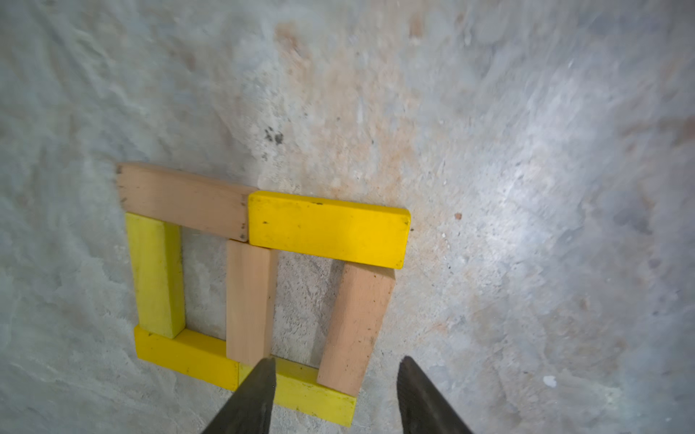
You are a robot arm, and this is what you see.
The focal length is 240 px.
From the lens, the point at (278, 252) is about 15.3 centimeters away.
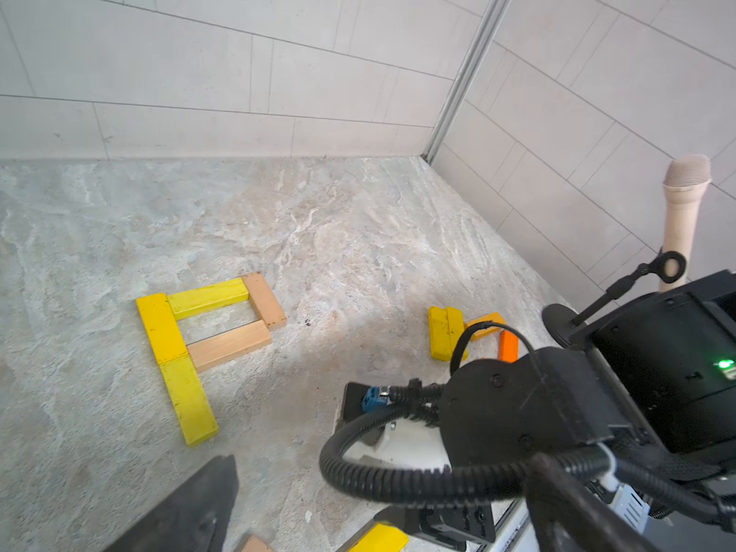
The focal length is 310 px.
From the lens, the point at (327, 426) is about 34.5 centimeters away.
